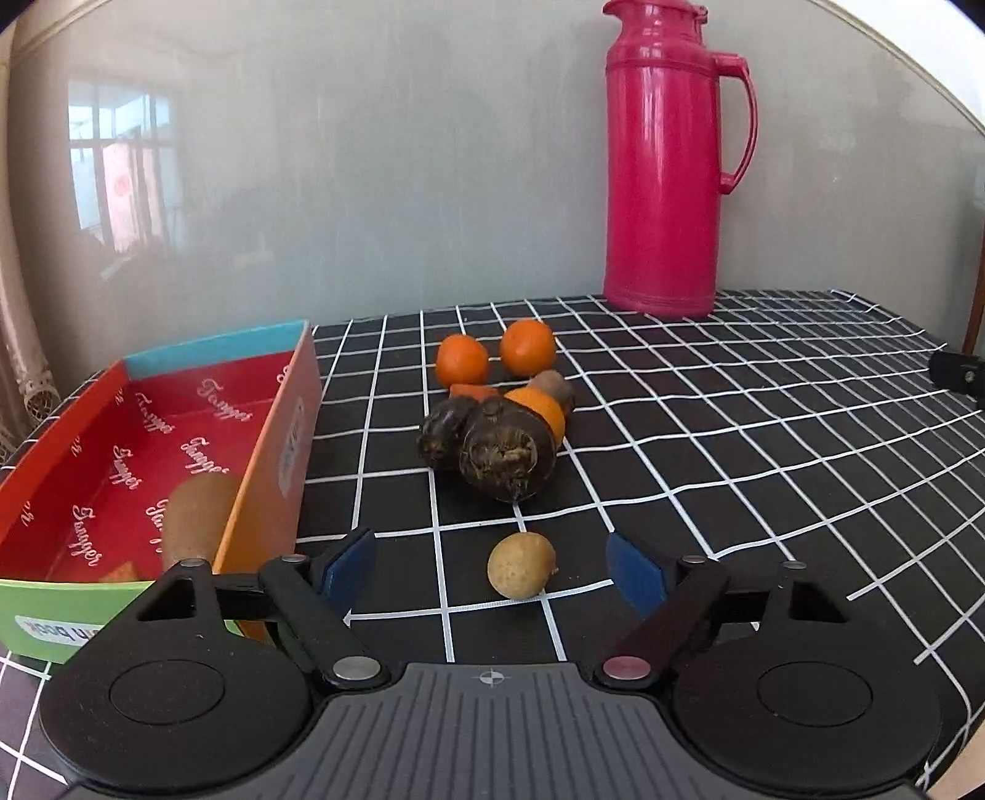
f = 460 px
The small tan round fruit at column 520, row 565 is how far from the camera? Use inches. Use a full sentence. From where the picture was taken, the small tan round fruit at column 520, row 565 is about 6.4 in away.
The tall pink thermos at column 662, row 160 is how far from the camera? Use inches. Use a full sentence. From where the picture was taken, the tall pink thermos at column 662, row 160 is about 15.3 in away.
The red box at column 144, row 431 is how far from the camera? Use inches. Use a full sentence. From where the picture was taken, the red box at column 144, row 431 is about 11.3 in away.
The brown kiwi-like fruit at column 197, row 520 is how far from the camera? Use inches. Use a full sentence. From where the picture was taken, the brown kiwi-like fruit at column 197, row 520 is about 5.7 in away.
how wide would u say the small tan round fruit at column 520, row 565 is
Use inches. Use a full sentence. The estimated width of the small tan round fruit at column 520, row 565 is 1.0 in.
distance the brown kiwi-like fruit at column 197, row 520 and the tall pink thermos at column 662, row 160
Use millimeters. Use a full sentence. The distance from the brown kiwi-like fruit at column 197, row 520 to the tall pink thermos at column 662, row 160 is 483 mm.
